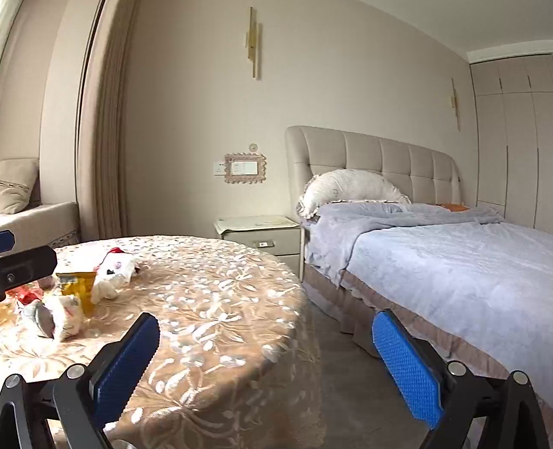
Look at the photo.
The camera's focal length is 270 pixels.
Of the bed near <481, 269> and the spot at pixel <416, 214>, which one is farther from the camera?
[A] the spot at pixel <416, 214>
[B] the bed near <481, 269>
A
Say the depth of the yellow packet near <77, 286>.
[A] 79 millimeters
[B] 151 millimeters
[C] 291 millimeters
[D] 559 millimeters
C
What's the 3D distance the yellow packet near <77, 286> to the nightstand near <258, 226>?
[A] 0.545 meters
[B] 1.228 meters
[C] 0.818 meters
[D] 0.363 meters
B
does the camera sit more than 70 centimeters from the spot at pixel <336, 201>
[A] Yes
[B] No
A
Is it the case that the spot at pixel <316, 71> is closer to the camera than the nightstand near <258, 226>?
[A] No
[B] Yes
A
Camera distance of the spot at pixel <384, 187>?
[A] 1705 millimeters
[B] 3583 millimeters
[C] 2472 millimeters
A
